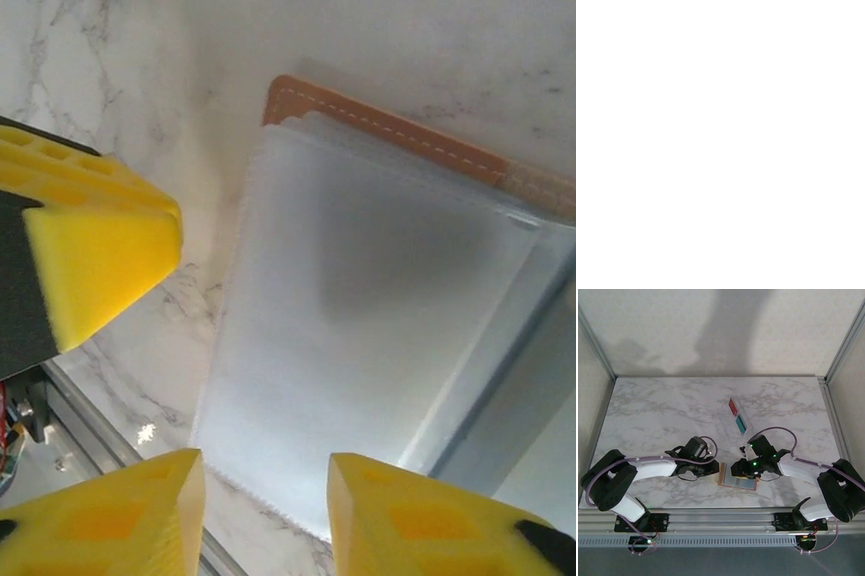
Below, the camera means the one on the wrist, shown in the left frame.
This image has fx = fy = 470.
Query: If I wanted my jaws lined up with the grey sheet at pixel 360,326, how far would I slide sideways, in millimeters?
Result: 20 mm to the right
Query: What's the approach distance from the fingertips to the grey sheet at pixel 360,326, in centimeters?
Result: 2.0 cm
